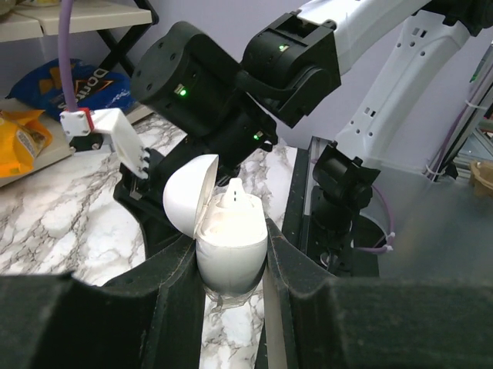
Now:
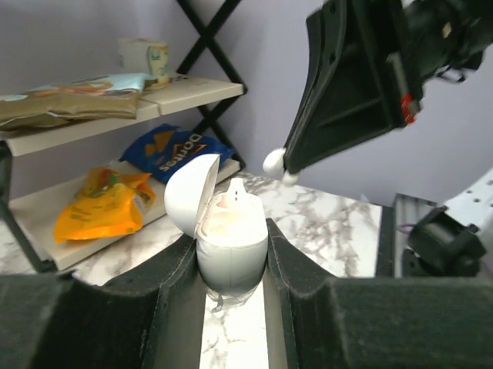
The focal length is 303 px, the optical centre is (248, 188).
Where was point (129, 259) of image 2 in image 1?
[20, 205]
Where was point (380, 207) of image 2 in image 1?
[295, 149]
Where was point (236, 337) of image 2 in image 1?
hidden
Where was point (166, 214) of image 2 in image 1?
[68, 158]
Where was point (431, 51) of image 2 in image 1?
moved
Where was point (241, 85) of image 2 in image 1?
[149, 12]
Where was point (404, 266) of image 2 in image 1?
[313, 200]
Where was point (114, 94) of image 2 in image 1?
out of view
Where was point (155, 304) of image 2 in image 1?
on the gripper
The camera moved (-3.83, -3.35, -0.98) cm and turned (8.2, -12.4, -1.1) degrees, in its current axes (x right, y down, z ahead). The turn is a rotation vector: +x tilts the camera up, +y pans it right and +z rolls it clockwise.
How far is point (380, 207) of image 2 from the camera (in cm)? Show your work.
Same point in image 1: (295, 149)
Lens distortion: small
With the camera's turn undone = (295, 149) rotated by (-8.2, 12.4, 1.1) degrees = (365, 193)
Shift in x = 365 - 380 = -15 px
Pixels from centre = 365 - 248 = 117 px
Depth = (focal length × move right - pixels from centre × move ahead) / shift = (303 × (-3.83) - 117 × (-0.98)) / (-15) = (-1160.49 - (-114.66)) / (-15) = -1045.83 / (-15) = 69.7 cm
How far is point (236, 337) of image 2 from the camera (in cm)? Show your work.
Same point in image 1: hidden, so can't triangulate
Depth ≈ 41.2 cm
